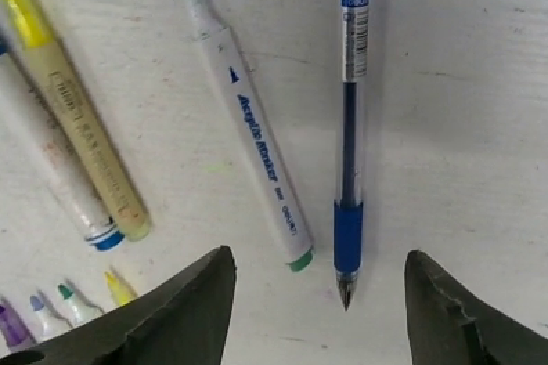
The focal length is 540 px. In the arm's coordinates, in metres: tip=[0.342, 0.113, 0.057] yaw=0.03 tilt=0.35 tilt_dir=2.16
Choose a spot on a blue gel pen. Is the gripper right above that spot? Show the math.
Blue gel pen: at (348, 126)
Where the gripper would land: (348, 177)
Gap right in the picture ≈ 0.000 m
Gap up in the picture ≈ 0.019 m
Picture right, in the arm's axes = (cos(yaw), sin(yaw)) = (cos(0.03), sin(0.03)) = (1.000, 0.030)
Picture up, in the arm's axes = (-sin(yaw), cos(yaw)) = (-0.030, 1.000)
Move = gap right × picture right + gap up × picture up = 0.000 × (1.000, 0.030) + 0.019 × (-0.030, 1.000) = (-0.001, 0.019) m
Goal = tip + move = (0.342, 0.113) + (-0.001, 0.019) = (0.341, 0.132) m
Length of the move = √((-0.001)² + 0.019²) = 0.019 m
Lined up (within 0.02 m)? 0.019 < 0.02, so yes
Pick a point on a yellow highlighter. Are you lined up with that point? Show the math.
Yellow highlighter: at (69, 98)
Where the gripper would land: (348, 177)
Gap right in the picture ≈ -0.097 m
Gap up in the picture ≈ 0.023 m
Picture right, in the arm's axes = (cos(yaw), sin(yaw)) = (cos(0.03), sin(0.03)) = (1.000, 0.030)
Picture up, in the arm's axes = (-sin(yaw), cos(yaw)) = (-0.030, 1.000)
Move = gap right × picture right + gap up × picture up = -0.097 × (1.000, 0.030) + 0.023 × (-0.030, 1.000) = (-0.098, 0.020) m
Goal = tip + move = (0.342, 0.113) + (-0.098, 0.020) = (0.244, 0.133) m
Length of the move = √((-0.098)² + 0.020²) = 0.100 m
Lined up (within 0.02 m)? 0.100 ≥ 0.02, so no
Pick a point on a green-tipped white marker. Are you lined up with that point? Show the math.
Green-tipped white marker: at (244, 119)
Where the gripper would land: (348, 177)
Gap right in the picture ≈ -0.033 m
Gap up in the picture ≈ 0.021 m
Picture right, in the arm's axes = (cos(yaw), sin(yaw)) = (cos(0.03), sin(0.03)) = (1.000, 0.030)
Picture up, in the arm's axes = (-sin(yaw), cos(yaw)) = (-0.030, 1.000)
Move = gap right × picture right + gap up × picture up = -0.033 × (1.000, 0.030) + 0.021 × (-0.030, 1.000) = (-0.034, 0.020) m
Goal = tip + move = (0.342, 0.113) + (-0.034, 0.020) = (0.308, 0.133) m
Length of the move = √((-0.034)² + 0.020²) = 0.039 m
Lined up (within 0.02 m)? 0.039 ≥ 0.02, so no
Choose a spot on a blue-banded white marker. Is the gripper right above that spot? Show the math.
Blue-banded white marker: at (2, 91)
Where the gripper would land: (348, 177)
Gap right in the picture ≈ -0.120 m
Gap up in the picture ≈ 0.026 m
Picture right, in the arm's axes = (cos(yaw), sin(yaw)) = (cos(0.03), sin(0.03)) = (1.000, 0.030)
Picture up, in the arm's axes = (-sin(yaw), cos(yaw)) = (-0.030, 1.000)
Move = gap right × picture right + gap up × picture up = -0.120 × (1.000, 0.030) + 0.026 × (-0.030, 1.000) = (-0.121, 0.022) m
Goal = tip + move = (0.342, 0.113) + (-0.121, 0.022) = (0.221, 0.135) m
Length of the move = √((-0.121)² + 0.022²) = 0.123 m
Lined up (within 0.02 m)? 0.123 ≥ 0.02, so no
